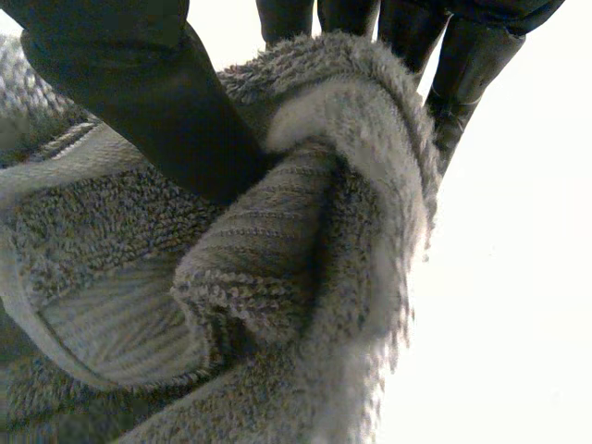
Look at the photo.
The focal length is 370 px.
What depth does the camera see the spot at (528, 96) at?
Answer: 66.2 centimeters
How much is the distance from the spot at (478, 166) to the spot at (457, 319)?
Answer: 27.5 centimeters
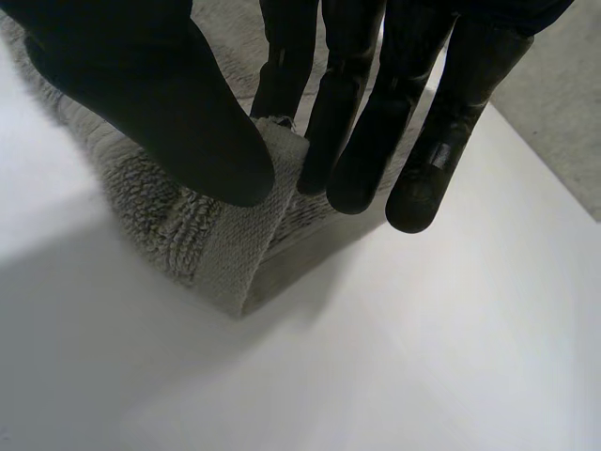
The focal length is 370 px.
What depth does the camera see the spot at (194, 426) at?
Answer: 11.4 centimeters
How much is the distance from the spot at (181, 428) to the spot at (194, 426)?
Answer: 0.4 centimeters
